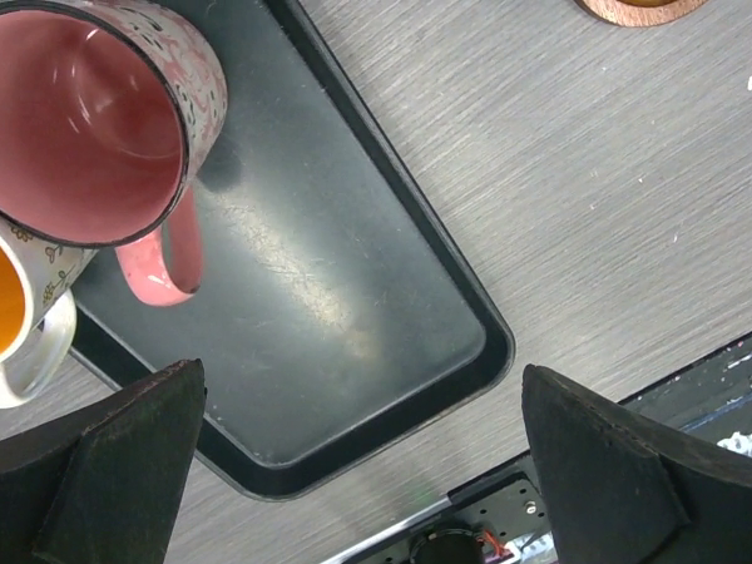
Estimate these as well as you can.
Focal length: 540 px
gripper lateral delta to the patterned pink cup near (78, 119)	left 15.5 cm
